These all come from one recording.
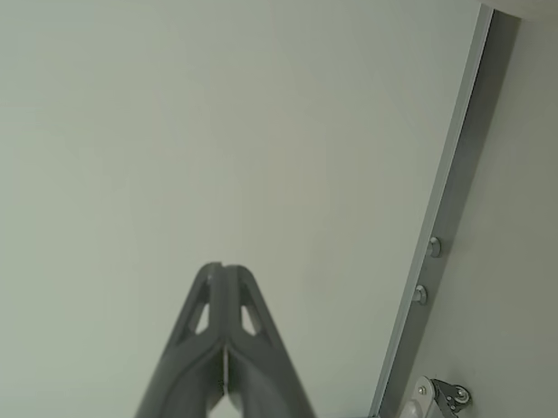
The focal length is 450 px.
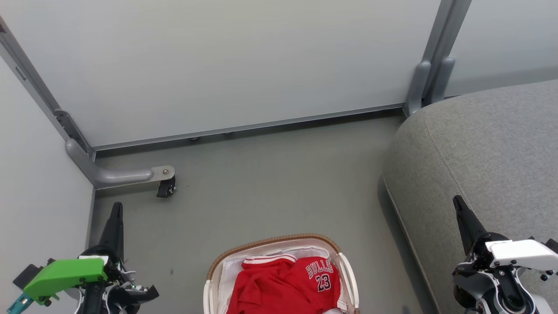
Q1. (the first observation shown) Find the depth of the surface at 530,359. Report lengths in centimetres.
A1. 66.0 cm

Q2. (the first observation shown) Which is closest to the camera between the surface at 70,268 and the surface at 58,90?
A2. the surface at 58,90

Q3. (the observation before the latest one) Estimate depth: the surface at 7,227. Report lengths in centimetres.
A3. 60.9 cm

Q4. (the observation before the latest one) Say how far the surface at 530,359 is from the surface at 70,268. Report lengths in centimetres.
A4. 69.1 cm

